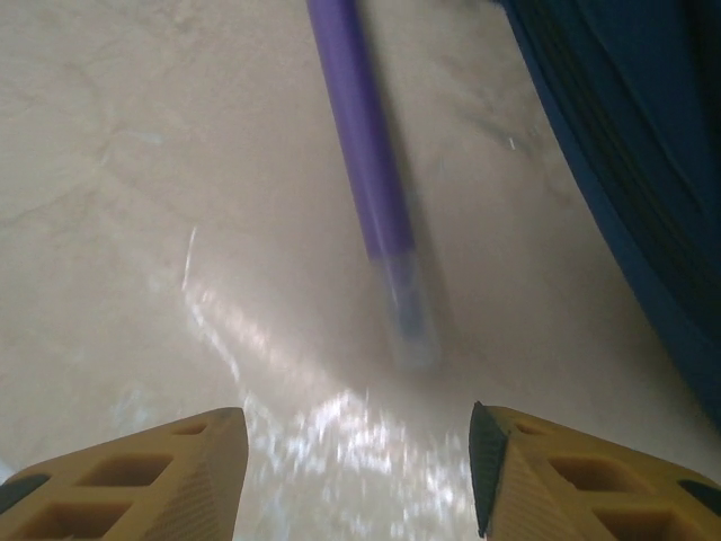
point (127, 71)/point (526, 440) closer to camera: point (526, 440)
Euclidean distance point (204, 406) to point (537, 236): 12.7 centimetres
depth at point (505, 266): 13.7 centimetres
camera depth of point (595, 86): 12.6 centimetres
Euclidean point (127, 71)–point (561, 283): 16.5 centimetres
